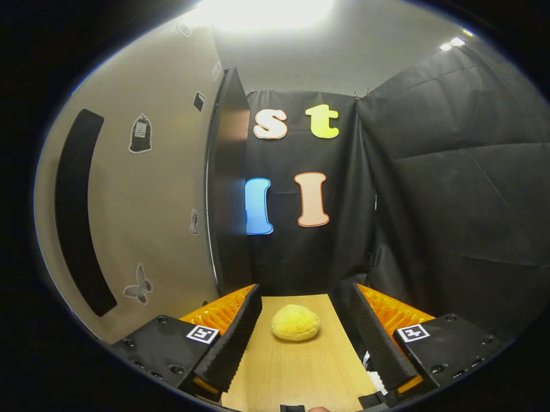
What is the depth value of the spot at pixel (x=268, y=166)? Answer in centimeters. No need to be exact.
82 cm.
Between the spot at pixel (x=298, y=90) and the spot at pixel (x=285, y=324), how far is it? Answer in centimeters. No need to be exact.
121 cm.
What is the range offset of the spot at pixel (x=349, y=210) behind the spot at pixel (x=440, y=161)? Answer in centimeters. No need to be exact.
42 cm.
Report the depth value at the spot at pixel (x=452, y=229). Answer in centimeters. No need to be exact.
33 cm.
